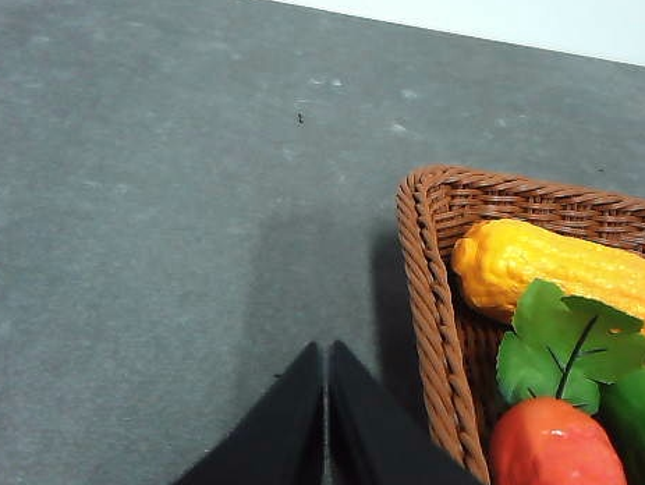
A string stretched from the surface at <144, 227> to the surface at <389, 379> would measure 15.3 cm.
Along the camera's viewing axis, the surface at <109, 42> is 52.8 cm out.
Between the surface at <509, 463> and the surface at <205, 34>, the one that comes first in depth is the surface at <509, 463>.
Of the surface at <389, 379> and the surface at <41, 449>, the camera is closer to the surface at <41, 449>.
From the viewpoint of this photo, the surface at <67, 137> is 39.8 cm away.
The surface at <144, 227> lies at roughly 34.1 cm from the camera.
